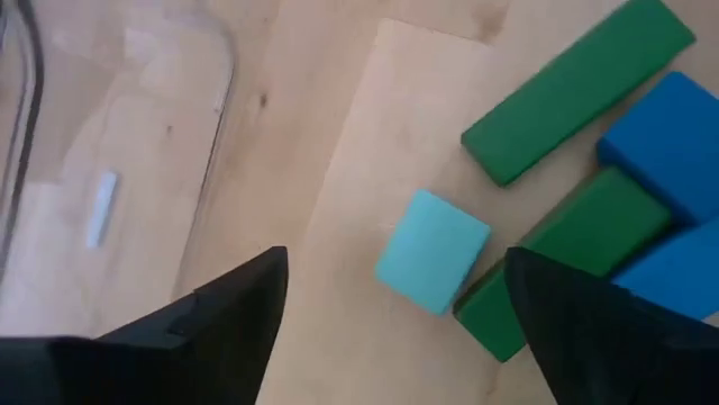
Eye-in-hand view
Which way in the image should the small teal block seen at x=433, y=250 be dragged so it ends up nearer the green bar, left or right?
right

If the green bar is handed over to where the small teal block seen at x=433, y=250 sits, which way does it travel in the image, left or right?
left

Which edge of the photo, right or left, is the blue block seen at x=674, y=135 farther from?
left

